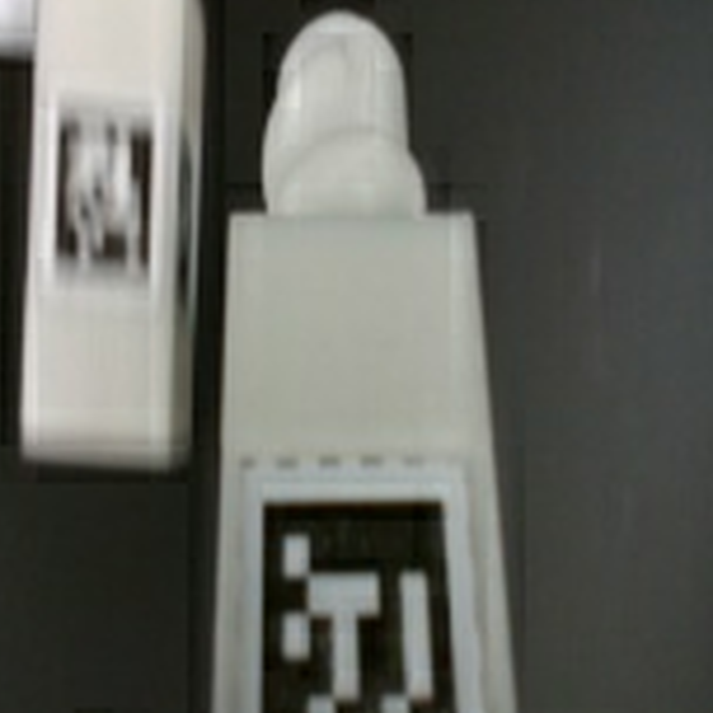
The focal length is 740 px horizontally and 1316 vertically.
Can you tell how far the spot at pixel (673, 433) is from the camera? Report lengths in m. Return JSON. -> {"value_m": 0.188}
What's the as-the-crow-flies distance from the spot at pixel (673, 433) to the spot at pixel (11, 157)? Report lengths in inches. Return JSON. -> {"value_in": 6.5}
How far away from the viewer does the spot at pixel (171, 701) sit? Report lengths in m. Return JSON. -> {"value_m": 0.177}
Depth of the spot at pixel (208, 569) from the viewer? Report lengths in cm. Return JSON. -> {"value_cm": 17.8}
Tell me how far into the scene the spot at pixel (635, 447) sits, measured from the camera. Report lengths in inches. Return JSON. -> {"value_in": 7.4}
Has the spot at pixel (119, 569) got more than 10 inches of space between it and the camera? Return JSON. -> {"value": false}
